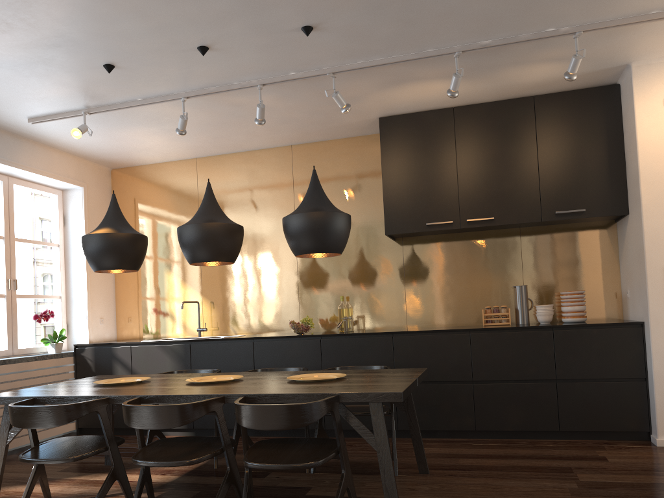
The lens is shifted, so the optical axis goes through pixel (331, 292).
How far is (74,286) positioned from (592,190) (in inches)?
196

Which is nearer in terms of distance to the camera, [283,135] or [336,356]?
[336,356]

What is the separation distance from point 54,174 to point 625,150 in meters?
5.09

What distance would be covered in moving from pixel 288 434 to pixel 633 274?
123 inches

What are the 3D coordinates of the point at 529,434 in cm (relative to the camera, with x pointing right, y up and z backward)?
(155, -112, -451)

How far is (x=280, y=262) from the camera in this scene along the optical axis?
19.1 ft

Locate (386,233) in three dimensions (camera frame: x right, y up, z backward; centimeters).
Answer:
(48, 52, -505)

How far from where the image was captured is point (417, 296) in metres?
5.44

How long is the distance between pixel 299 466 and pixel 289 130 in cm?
360

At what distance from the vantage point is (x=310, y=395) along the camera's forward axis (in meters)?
2.81

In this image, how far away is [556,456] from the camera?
396 cm

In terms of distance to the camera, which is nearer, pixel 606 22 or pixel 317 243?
pixel 317 243

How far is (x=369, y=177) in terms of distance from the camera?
559 centimetres

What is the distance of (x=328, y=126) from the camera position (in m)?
5.30

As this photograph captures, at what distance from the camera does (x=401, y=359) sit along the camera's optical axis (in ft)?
15.6

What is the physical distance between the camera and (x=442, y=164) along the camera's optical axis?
493 centimetres

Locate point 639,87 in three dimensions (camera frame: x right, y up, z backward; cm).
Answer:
(224, 150, -419)

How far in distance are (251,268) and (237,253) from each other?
2342 millimetres

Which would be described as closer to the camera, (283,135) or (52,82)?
(52,82)

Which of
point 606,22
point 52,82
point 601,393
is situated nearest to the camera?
point 606,22

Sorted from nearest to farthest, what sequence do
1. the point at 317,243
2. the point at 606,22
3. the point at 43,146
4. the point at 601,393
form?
the point at 317,243, the point at 606,22, the point at 601,393, the point at 43,146

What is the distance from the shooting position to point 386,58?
3918 mm

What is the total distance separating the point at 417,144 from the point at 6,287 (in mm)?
3908
